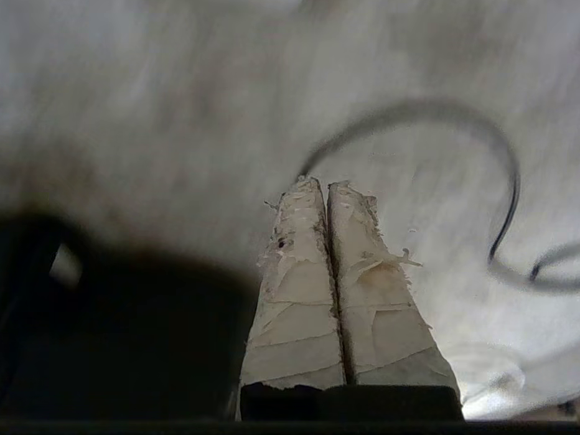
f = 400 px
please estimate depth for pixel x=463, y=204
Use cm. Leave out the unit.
42.7
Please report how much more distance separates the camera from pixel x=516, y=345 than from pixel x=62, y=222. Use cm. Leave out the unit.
23.5
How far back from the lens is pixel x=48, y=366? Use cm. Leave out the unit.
32.2
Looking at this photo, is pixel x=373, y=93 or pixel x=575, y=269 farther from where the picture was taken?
pixel x=575, y=269
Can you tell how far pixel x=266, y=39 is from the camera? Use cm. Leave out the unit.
29.8
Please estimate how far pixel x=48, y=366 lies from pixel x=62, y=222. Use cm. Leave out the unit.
20.5
